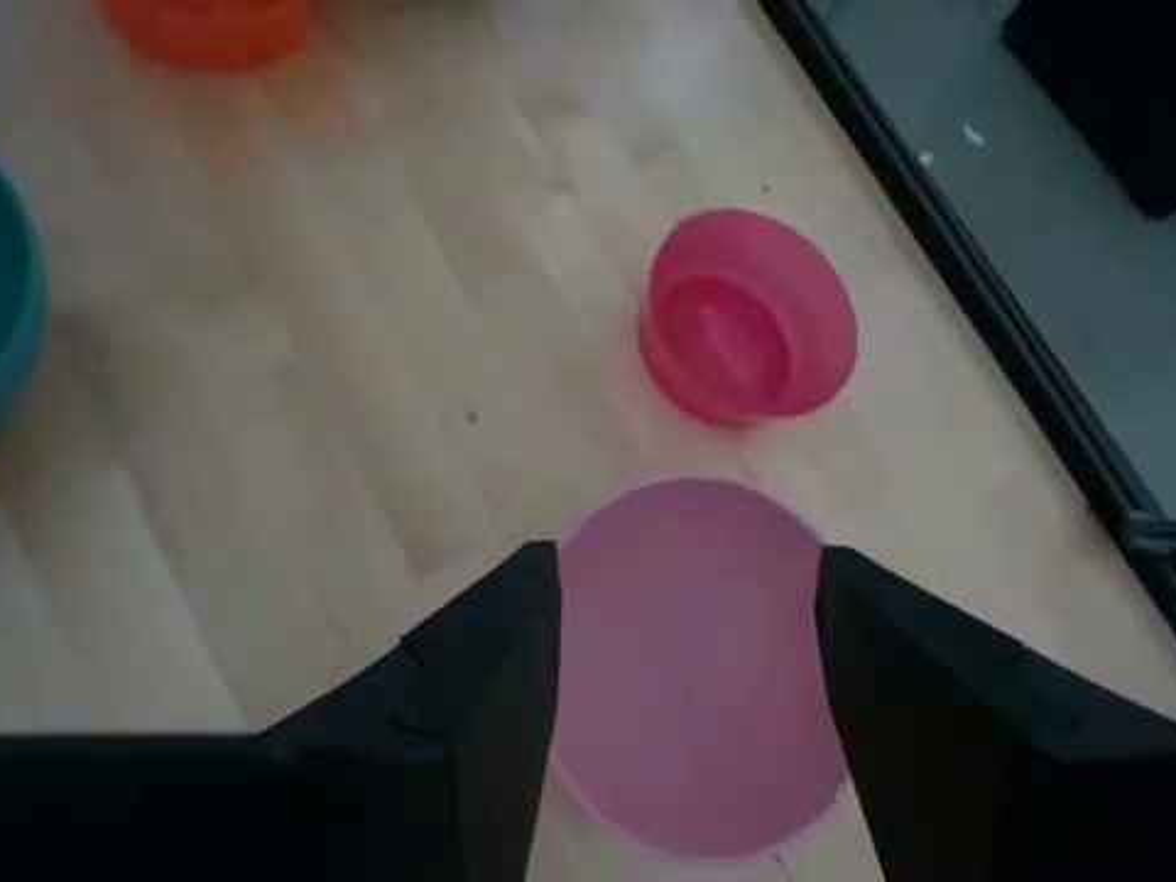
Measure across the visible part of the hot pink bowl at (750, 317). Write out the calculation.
Real size ≈ 11.8 cm
Edges: (747, 211), (747, 425)
Size in pixels = 425 − 211 = 214 px
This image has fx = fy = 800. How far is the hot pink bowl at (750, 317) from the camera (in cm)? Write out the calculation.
Distance from the camera = focal length × real size / size in pixels = 800 × 11.8 / 214 = 44.1 cm
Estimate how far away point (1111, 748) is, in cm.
5.7
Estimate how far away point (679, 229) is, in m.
0.42
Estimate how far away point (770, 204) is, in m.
0.50
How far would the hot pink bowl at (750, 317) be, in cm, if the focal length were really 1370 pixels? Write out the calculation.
Distance from the camera = focal length × real size / size in pixels = 1370 × 11.8 / 214 = 75.5 cm
